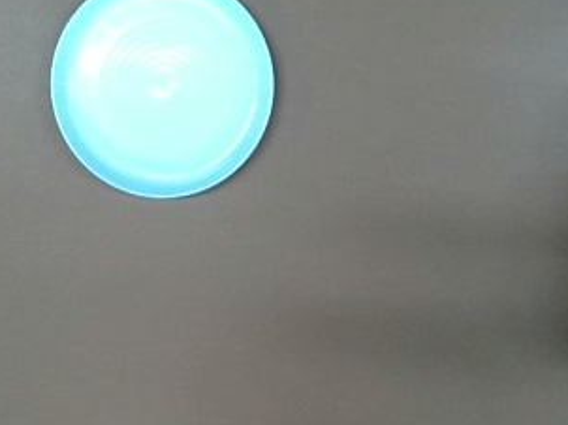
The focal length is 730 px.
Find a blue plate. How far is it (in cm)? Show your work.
Position in the image: (164, 72)
Endpoints: (83, 5), (241, 163)
Apparent span = √((241 - 83)² + (163 - 5)²) = 223 px
Real span ≈ 18.4 cm
Distance from the camera = focal length · real span / apparent span = 730 · 18.4 / 223 = 60.2 cm
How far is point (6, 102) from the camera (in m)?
0.629
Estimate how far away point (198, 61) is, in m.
0.607
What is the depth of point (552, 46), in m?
0.599
